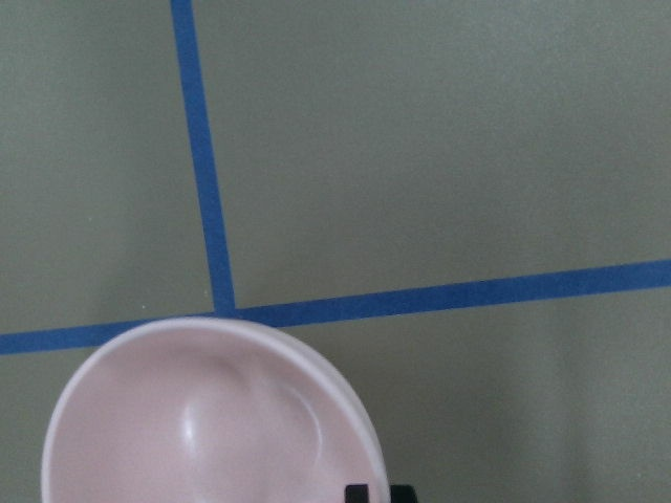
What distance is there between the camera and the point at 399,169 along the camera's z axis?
0.641ft

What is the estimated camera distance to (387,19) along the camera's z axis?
7.66 inches

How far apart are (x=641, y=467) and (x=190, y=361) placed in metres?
0.175

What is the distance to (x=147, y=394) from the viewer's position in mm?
184

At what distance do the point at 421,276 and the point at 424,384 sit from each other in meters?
0.043

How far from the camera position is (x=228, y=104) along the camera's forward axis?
8.19 inches

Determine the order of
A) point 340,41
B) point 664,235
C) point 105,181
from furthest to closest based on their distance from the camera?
point 105,181 > point 340,41 > point 664,235

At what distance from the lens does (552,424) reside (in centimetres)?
18.6

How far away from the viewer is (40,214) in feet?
0.746

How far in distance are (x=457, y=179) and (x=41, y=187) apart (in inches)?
7.48

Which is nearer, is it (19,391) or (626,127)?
(626,127)

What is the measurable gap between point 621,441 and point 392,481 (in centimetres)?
8.9

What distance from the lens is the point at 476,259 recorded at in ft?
0.625

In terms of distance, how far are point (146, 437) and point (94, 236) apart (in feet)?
0.308

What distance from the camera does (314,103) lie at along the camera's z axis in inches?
7.92

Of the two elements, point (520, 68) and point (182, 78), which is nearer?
point (520, 68)

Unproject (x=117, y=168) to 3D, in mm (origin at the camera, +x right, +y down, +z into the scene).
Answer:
(-99, -37, 219)

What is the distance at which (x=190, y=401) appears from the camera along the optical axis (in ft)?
0.636

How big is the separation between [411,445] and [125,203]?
0.163 metres

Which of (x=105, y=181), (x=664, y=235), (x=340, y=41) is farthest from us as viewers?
(x=105, y=181)

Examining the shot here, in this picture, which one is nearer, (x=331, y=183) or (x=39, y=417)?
(x=331, y=183)

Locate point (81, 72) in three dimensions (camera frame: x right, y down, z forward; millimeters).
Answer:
(-117, -81, 221)

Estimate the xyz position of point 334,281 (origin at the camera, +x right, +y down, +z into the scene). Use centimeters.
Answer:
(0.0, 1.3, 20.2)
